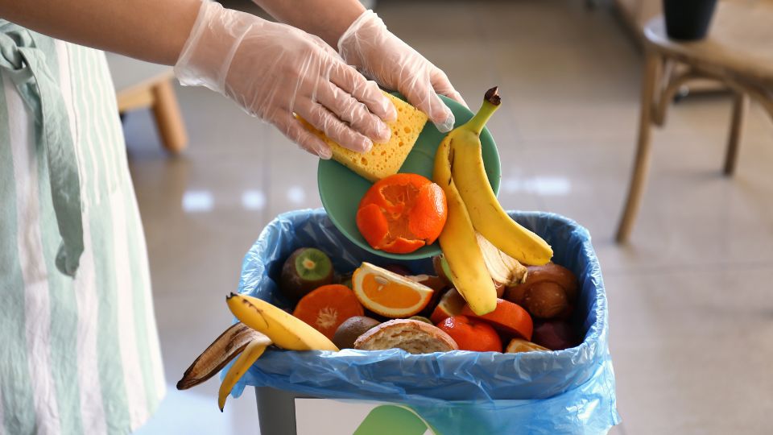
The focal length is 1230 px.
Does the green plate stretch wider than 0.1 meters?
Answer: yes
Let me know the length of the bread crust. In m, please. No need to be exact.
Answer: 0.1
Distance of the green plate from the lens? In m, please. No need to be exact.
Answer: 1.3
what depth is the bread crust at
In m, please. No need to be exact.
Answer: 1.2
narrower than 0.17 meters, the peeled orange located at (402, 213)?
Answer: yes
